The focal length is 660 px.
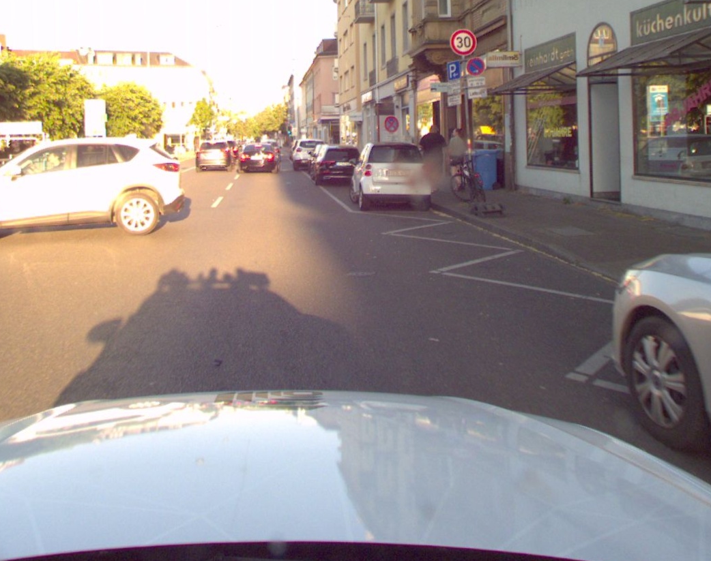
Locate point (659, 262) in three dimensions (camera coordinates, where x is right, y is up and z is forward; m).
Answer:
(1.65, 0.13, 4.02)

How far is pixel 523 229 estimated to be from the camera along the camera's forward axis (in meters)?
11.4

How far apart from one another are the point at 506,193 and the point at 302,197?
564 centimetres

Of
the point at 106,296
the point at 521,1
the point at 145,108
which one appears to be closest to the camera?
the point at 106,296

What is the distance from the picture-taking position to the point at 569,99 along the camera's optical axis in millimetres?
14378

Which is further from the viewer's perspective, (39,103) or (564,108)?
(39,103)

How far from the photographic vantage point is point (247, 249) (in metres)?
9.69

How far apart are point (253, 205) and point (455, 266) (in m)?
8.82

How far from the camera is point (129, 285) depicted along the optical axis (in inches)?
280

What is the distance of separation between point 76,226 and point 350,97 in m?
41.2

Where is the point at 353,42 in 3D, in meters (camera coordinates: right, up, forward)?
(-0.16, 17.44, 47.72)

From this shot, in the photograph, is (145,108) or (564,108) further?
(145,108)

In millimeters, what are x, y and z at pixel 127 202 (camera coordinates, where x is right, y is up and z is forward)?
(-3837, 1252, 10646)

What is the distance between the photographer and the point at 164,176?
35.6ft

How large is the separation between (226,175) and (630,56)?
22.3 metres

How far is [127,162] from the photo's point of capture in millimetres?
10644

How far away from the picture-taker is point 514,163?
57.5 ft

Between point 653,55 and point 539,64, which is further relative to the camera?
point 539,64

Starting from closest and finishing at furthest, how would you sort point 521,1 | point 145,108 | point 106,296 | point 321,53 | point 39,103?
point 106,296
point 521,1
point 39,103
point 145,108
point 321,53

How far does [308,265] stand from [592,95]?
805cm

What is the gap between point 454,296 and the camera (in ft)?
23.2

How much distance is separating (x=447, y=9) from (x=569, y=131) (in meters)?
8.77

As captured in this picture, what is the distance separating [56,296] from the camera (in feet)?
21.6
